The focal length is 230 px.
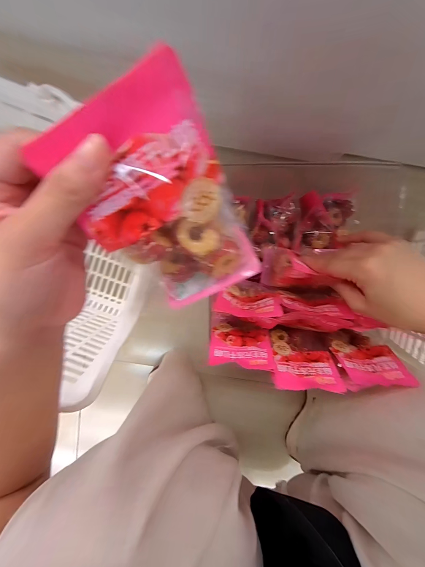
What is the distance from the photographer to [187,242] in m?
0.147

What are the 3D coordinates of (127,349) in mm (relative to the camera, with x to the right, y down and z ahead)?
(-172, 133, 474)

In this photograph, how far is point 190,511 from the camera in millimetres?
139

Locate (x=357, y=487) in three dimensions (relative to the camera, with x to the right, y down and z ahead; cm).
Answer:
(13.9, 19.6, 22.4)

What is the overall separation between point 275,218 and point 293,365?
0.740 ft

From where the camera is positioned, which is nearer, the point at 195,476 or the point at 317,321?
the point at 195,476

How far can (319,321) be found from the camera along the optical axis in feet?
0.935

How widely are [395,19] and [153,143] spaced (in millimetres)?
512

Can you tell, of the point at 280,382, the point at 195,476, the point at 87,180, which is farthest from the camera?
the point at 280,382

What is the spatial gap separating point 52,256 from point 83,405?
0.214 m

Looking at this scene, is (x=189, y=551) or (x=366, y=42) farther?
(x=366, y=42)

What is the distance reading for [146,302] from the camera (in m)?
0.491

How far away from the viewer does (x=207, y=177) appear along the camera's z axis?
126 mm

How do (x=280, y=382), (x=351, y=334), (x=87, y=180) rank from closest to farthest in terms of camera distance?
(x=87, y=180), (x=280, y=382), (x=351, y=334)

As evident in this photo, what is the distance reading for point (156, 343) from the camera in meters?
0.511

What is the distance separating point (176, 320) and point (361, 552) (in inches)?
16.47

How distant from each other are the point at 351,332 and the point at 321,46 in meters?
0.497

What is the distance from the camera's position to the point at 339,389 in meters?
0.263

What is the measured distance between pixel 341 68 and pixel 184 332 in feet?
1.910

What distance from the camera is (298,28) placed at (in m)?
0.412

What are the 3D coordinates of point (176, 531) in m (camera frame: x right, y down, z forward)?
(-0.020, 0.133, 0.126)

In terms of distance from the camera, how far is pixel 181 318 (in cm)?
53.1
